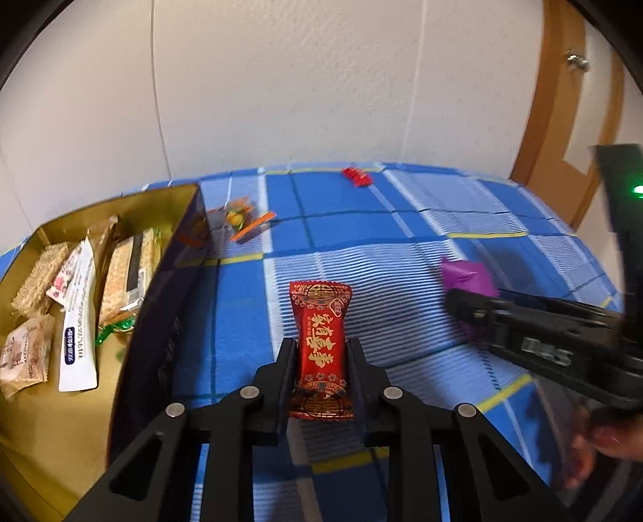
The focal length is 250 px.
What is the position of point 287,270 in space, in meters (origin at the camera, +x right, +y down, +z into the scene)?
(-0.024, -0.007, 0.186)

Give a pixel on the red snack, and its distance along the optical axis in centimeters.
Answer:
[320, 346], 11.2 centimeters

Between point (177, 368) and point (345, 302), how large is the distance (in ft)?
0.359

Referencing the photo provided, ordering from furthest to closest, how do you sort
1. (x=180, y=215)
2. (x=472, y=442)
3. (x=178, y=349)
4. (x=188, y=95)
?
(x=188, y=95) > (x=180, y=215) > (x=178, y=349) > (x=472, y=442)

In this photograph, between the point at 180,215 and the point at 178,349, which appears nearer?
the point at 178,349

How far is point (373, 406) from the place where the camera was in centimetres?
7.3

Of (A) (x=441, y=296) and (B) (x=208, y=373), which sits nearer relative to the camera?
(B) (x=208, y=373)

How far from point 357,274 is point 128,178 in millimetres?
386

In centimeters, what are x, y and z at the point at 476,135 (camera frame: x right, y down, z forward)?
(32.9, -30.3, 37.3)

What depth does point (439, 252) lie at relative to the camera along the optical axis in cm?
21.1

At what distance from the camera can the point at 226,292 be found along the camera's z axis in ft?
0.553

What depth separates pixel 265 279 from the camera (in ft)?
0.587

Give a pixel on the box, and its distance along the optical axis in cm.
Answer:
(169, 281), 12.0 cm

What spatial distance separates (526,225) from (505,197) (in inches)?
3.29

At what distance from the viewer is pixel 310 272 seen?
18.6 centimetres

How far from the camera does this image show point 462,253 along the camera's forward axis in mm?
212

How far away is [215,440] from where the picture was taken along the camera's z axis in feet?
0.171

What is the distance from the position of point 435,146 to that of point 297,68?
0.289m

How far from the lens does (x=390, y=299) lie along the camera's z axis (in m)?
0.170
